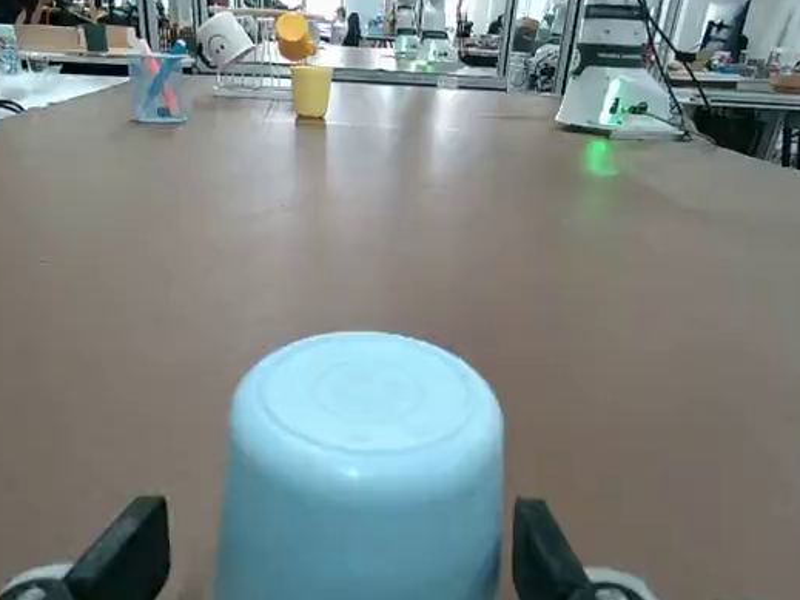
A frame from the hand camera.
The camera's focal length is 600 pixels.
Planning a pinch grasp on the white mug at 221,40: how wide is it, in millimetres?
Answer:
About 106 mm.
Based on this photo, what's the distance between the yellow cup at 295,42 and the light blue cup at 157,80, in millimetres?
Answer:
About 420 mm.
